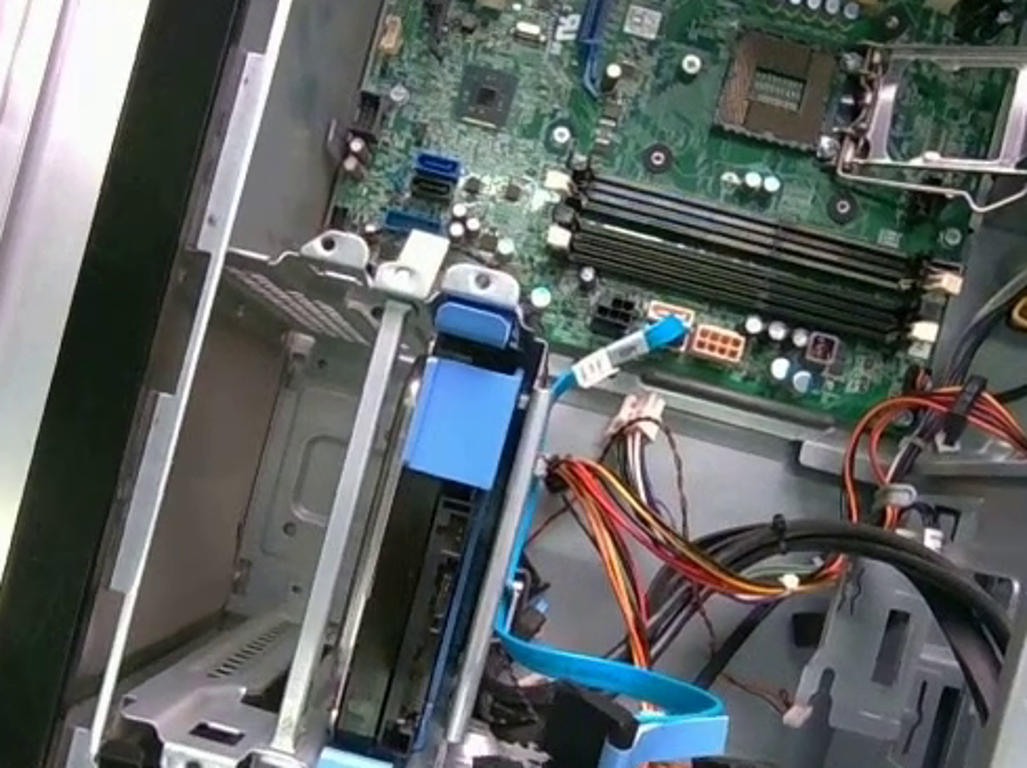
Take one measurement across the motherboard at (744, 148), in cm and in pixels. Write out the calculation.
Real span: about 23.8 cm
Endpoints: (370, 60), (961, 199)
Apparent span = sqrt((961 - 370)^2 + (199 - 60)^2) = 607 px
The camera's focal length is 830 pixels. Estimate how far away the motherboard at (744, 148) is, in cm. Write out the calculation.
Distance = focal length * real span / apparent span = 830 * 23.8 / 607 = 32.5 cm
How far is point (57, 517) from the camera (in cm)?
17.5
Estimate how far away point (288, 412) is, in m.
0.346
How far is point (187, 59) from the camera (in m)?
0.174
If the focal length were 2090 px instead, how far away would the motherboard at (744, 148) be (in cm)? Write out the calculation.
Distance = focal length * real span / apparent span = 2090 * 23.8 / 607 = 81.9 cm
